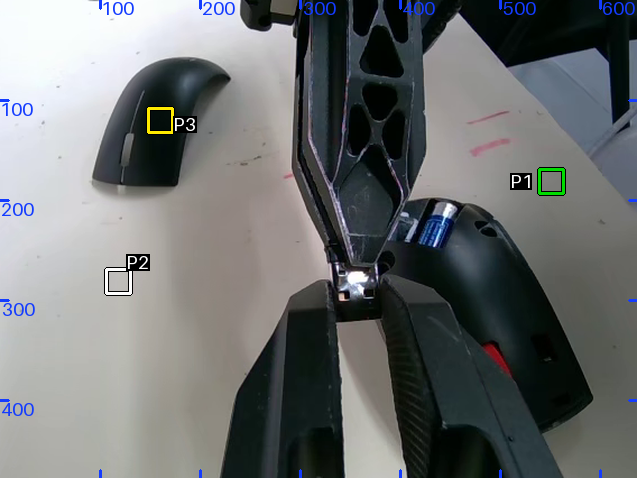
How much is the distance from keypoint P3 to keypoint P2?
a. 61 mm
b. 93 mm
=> b
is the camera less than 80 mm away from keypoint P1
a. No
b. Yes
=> a
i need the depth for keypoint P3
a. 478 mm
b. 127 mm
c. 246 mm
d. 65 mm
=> c
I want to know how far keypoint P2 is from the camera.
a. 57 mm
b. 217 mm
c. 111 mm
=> b
